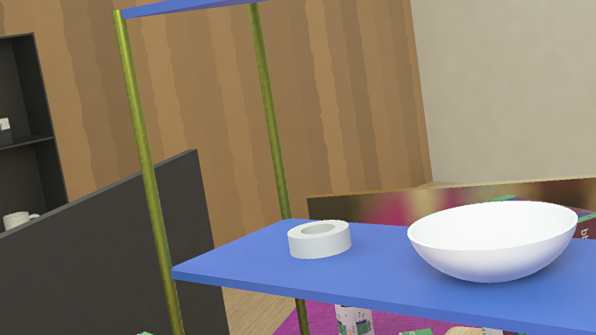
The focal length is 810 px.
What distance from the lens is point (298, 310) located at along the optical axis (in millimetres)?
896

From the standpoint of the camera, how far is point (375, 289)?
62.0 centimetres

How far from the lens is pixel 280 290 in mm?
663

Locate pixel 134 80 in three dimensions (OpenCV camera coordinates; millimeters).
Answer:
(-145, -77, 723)

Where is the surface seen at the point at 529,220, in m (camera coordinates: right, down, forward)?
(0.188, 0.043, 0.652)

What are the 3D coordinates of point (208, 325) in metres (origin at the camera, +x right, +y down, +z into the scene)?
(-0.165, 0.294, 1.508)

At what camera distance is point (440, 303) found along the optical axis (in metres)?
0.571

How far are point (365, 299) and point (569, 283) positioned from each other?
0.484ft

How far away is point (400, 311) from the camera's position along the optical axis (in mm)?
584

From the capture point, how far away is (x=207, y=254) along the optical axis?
789 millimetres

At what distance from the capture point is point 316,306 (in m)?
1.309

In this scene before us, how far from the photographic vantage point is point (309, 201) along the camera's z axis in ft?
4.742

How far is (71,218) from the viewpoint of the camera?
1.147 m
